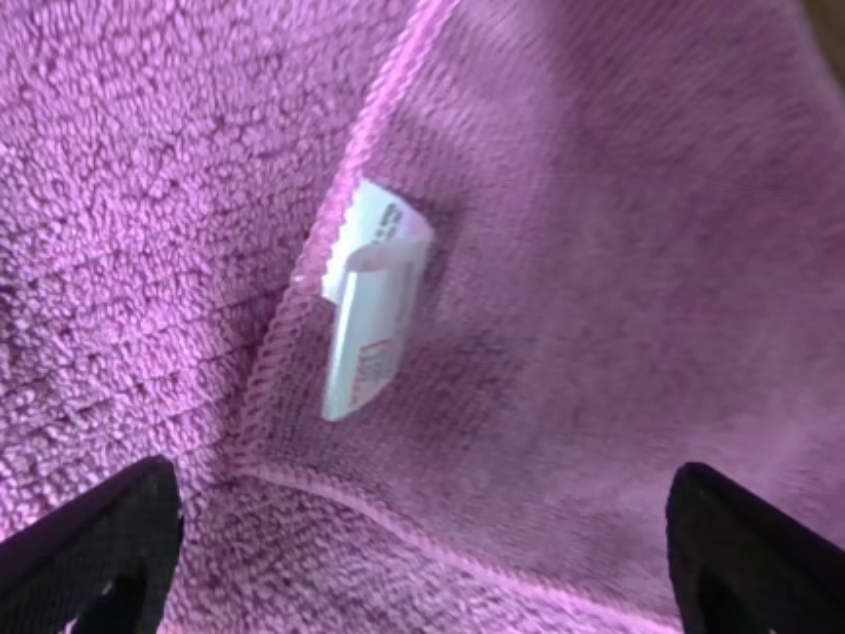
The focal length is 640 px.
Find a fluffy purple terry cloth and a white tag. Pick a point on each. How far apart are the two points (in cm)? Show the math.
Fluffy purple terry cloth: pixel (100, 106), depth: about 9.8 cm
White tag: pixel (387, 233), depth: about 11.2 cm
Difference in the image plane: about 4.8 cm
Depth difference = 11.2 - 9.8 = 1.4 cm
Distance = sqrt(difference in the image plane^2 + depth difference^2) = sqrt(4.8^2 + 1.4^2) = 5.0 cm
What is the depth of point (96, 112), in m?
0.098
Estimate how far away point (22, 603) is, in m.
0.059
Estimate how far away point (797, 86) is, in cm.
13.4
